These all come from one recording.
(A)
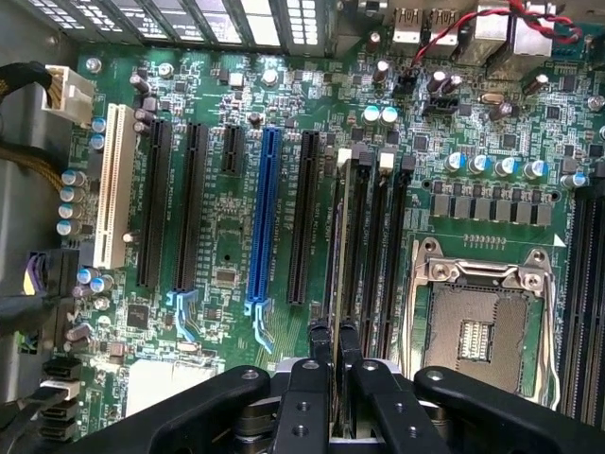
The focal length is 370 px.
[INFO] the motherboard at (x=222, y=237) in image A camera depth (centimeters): 20.4
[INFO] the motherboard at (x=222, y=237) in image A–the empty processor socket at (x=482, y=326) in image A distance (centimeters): 14.6
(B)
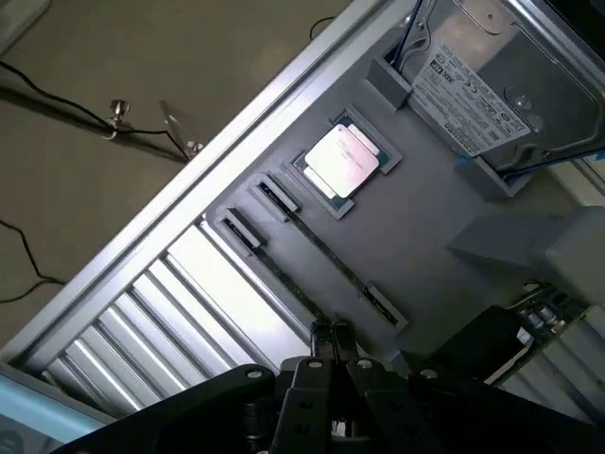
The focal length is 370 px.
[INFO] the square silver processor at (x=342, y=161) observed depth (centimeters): 26.0
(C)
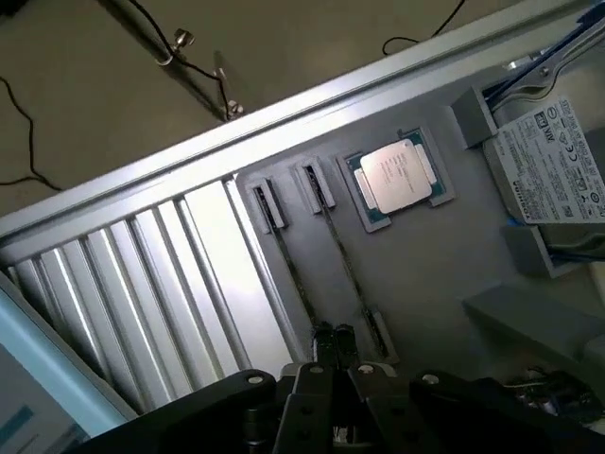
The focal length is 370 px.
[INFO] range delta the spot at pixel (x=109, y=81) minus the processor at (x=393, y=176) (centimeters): 89.6
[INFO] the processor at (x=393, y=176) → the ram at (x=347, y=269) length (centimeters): 7.0
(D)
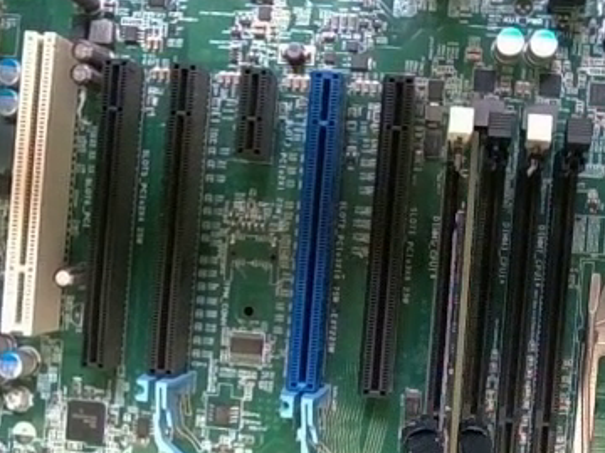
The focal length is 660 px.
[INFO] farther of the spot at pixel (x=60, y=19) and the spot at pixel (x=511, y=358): spot at pixel (x=60, y=19)
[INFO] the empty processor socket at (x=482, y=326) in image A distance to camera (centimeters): 19.3
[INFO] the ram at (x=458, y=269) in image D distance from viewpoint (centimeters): 18.4
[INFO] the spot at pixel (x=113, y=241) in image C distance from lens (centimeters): 27.6
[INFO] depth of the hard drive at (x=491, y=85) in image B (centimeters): 16.9
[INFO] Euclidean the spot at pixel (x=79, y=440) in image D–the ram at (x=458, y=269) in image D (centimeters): 12.5
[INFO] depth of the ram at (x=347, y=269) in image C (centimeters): 25.8
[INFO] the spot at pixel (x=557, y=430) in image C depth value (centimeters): 7.6
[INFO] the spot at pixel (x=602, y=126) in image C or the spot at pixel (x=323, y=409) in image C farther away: spot at pixel (x=602, y=126) in image C
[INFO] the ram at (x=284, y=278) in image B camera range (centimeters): 27.4
